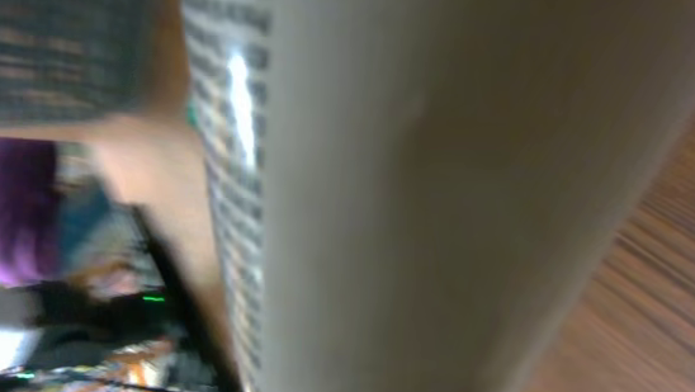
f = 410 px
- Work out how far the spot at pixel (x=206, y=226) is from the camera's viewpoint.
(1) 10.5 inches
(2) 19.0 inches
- 2
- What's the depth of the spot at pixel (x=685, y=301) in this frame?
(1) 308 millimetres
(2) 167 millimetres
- 2
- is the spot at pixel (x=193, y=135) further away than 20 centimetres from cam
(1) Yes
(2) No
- 1
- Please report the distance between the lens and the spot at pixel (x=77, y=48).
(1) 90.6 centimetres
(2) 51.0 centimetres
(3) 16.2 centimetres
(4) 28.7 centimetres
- 2
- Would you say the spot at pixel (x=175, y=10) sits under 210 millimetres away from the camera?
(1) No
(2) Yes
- 1
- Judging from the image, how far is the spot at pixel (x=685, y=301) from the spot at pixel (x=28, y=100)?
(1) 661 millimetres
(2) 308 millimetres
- 1
